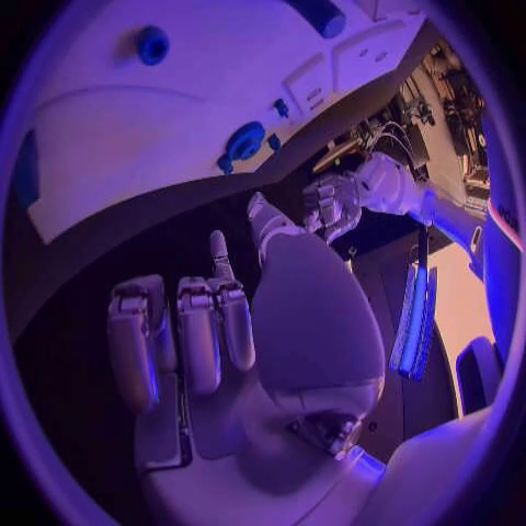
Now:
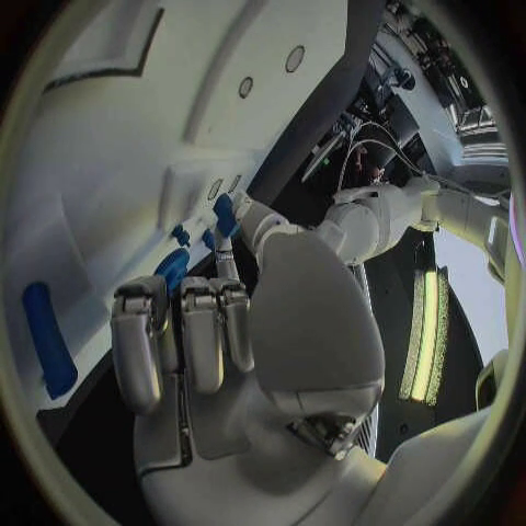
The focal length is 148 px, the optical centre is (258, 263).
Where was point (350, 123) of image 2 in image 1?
[369, 132]
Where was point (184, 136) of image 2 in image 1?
[334, 48]
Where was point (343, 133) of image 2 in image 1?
[360, 140]
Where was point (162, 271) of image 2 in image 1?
[251, 128]
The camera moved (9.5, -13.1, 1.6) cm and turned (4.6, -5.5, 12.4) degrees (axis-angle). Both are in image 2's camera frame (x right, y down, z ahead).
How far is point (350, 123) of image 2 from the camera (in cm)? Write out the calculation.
Same point in image 1: (369, 132)
Lens distortion: too large to triangulate
Depth by eye ~ 83.7 cm
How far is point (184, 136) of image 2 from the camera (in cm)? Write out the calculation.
Same point in image 1: (334, 48)
Lens distortion: too large to triangulate
Depth by eye ~ 7.2 cm
